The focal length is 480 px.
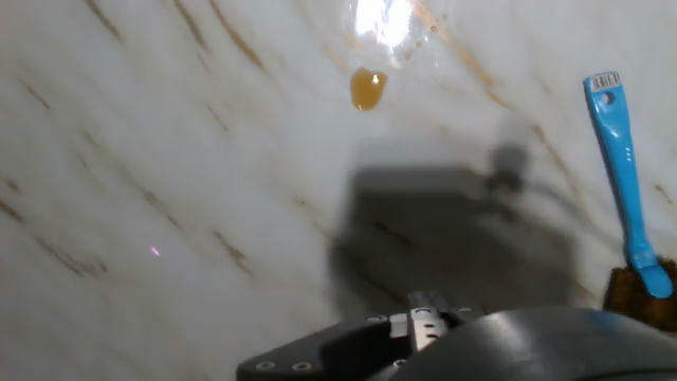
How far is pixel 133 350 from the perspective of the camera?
1.172ft

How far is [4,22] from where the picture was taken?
0.31 m
